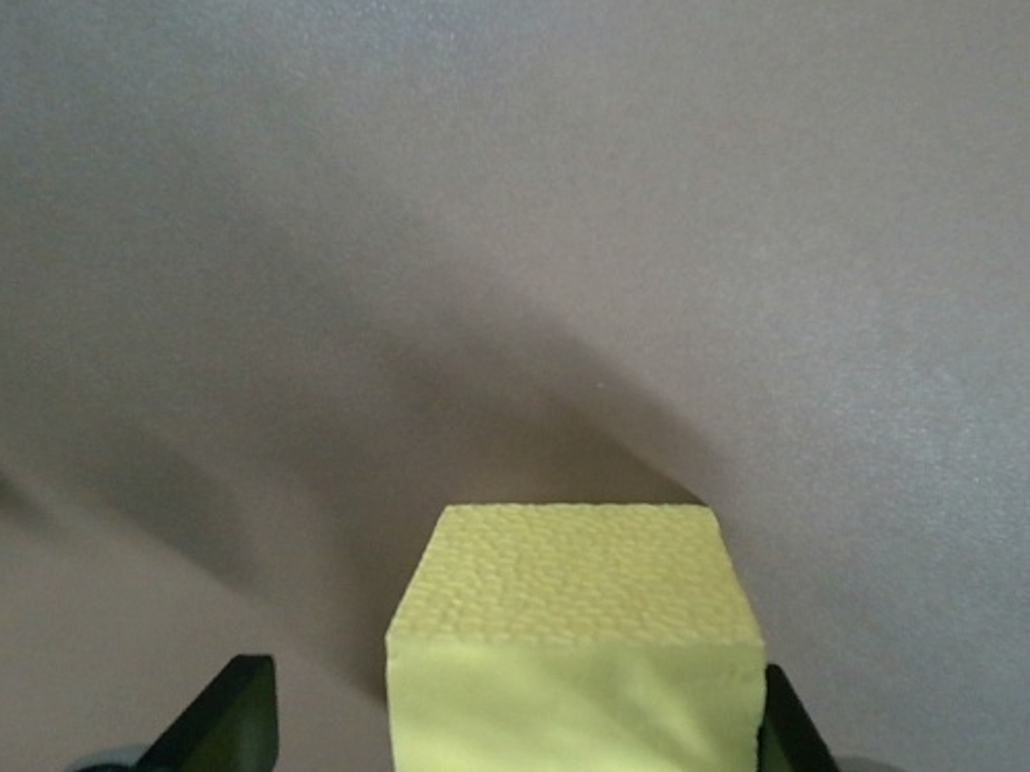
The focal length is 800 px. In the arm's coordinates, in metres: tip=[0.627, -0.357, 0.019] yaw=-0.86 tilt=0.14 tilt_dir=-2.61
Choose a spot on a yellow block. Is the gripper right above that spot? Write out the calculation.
Yellow block: at (571, 696)
Spot straight below the gripper: (508, 705)
Error right in the image ≈ 0.014 m
Error up in the image ≈ 0.025 m
Image right, in the arm's axes = (cos(yaw), sin(yaw)) = (cos(-0.86), sin(-0.86)) = (0.652, -0.758)
Image up, in the arm's axes = (-sin(yaw), cos(yaw)) = (0.758, 0.652)
Move = error right · image right + error up · image up = 0.014 · (0.652, -0.758) + 0.025 · (0.758, 0.652) = (0.028, 0.006) m
Goal = tip + move = (0.627, -0.357) + (0.028, 0.006) = (0.655, -0.351) m
Length of the move = √(0.028² + 0.006²) = 0.029 m
Lined up (within 0.02 m)? 0.029 ≥ 0.02, so no
